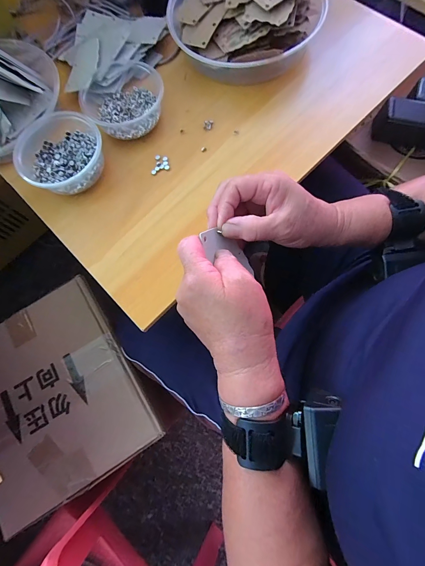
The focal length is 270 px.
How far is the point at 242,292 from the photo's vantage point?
20.6cm

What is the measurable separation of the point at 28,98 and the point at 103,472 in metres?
0.556

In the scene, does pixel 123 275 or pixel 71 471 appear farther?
pixel 71 471

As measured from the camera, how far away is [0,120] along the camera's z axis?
1.184ft

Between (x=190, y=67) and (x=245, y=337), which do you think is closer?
(x=245, y=337)

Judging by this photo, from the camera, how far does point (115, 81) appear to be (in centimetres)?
40.1

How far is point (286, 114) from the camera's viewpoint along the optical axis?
1.284 ft

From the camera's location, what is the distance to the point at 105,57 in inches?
15.15

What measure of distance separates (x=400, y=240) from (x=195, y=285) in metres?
0.240

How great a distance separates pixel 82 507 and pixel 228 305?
52.8cm

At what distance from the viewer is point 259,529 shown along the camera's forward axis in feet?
0.655

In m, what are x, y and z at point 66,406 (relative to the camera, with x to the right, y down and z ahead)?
(-0.237, 0.200, 0.438)

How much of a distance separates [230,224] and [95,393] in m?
0.368

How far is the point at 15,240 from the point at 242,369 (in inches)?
38.40

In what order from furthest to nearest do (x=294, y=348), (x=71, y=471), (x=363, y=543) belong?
1. (x=71, y=471)
2. (x=294, y=348)
3. (x=363, y=543)

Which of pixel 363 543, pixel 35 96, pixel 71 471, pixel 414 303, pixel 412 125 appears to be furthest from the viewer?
pixel 412 125

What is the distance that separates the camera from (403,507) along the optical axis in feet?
0.442

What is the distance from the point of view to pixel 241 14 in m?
0.365

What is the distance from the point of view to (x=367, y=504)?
6.01 inches

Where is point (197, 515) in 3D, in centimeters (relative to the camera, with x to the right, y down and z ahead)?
(-3.8, 60.9, 70.5)

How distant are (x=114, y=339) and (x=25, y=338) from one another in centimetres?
15.9

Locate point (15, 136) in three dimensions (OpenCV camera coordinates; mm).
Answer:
(-274, -203, 374)

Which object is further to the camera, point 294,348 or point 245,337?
point 294,348
